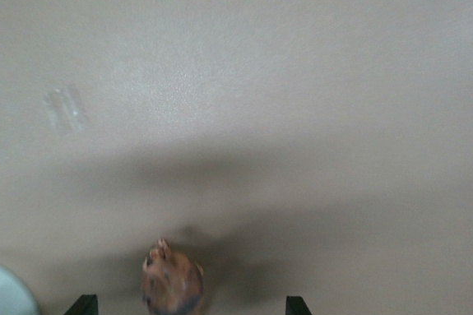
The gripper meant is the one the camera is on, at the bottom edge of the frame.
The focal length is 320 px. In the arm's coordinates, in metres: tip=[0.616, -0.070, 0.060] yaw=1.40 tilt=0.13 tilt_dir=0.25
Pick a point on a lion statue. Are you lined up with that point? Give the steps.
Lion statue: pixel (171, 308)
Where the gripper would land: (193, 299)
Offset right in the image ≈ -0.011 m
Offset up in the image ≈ -0.002 m
Image right, in the arm's axes = (cos(yaw), sin(yaw)) = (cos(1.40), sin(1.40)) = (0.170, 0.985)
Image up, in the arm's axes = (-sin(yaw), cos(yaw)) = (-0.985, 0.170)
Move = offset right × image right + offset up × image up = -0.011 × (0.170, 0.985) + (-0.002) × (-0.985, 0.170) = (0.000, -0.011) m
Goal = tip + move = (0.616, -0.070) + (0.000, -0.011) = (0.616, -0.081) m
Length of the move = √(0.000² + (-0.011)²) = 0.011 m
Lined up (within 0.02 m)? 0.011 < 0.02, so yes
